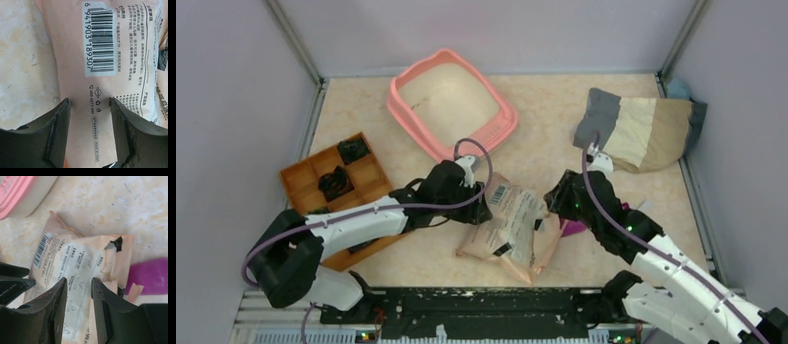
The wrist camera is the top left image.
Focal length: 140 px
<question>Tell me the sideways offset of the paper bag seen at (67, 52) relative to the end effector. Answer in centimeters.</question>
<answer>2.4 centimeters to the left.</answer>
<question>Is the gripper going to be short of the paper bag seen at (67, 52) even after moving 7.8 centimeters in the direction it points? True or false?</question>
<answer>False.</answer>
